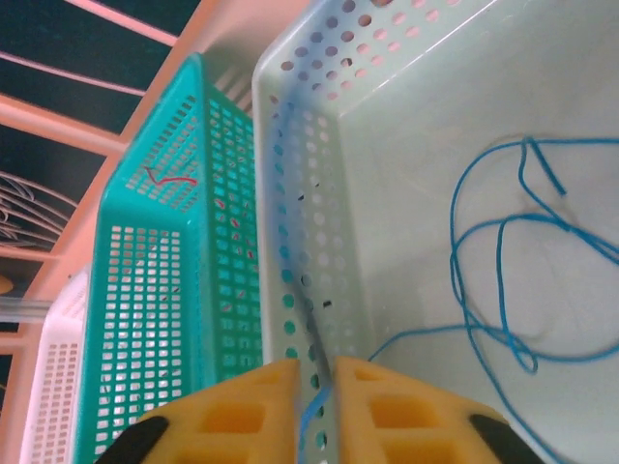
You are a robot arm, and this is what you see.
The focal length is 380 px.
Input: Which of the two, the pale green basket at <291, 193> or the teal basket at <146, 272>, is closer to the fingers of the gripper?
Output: the pale green basket
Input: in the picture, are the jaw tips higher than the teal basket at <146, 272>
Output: no
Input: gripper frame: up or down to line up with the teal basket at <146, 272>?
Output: down
